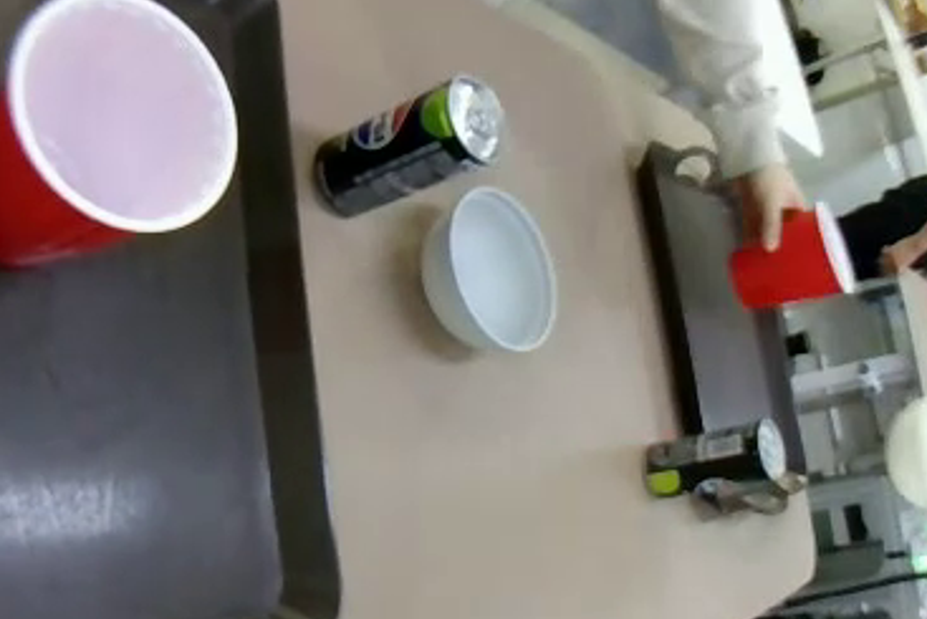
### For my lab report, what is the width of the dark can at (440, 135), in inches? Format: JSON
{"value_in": 1.9}

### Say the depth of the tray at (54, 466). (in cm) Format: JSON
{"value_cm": 36.5}

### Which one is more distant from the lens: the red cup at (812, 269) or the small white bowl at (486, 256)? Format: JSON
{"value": "red cup"}

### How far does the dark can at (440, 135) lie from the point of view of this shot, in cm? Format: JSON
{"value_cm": 48.2}

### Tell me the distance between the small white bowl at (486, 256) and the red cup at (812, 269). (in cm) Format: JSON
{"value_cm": 48.1}

